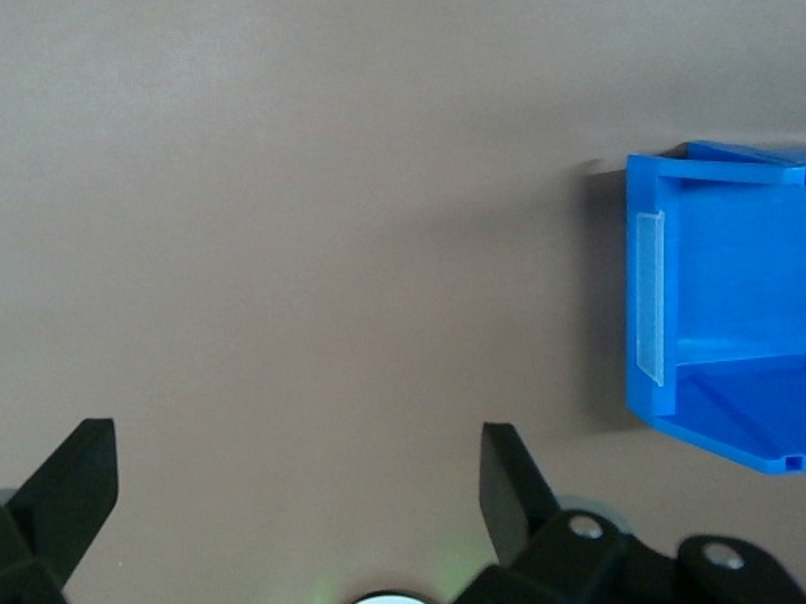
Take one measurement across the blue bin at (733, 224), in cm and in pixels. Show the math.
Physical span: about 25.4 cm
Opposite edges: (734, 146), (734, 459)
Apparent span = 459 - 146 = 313 px
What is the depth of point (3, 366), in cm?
63.2
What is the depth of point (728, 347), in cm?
60.7
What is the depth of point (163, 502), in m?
0.66
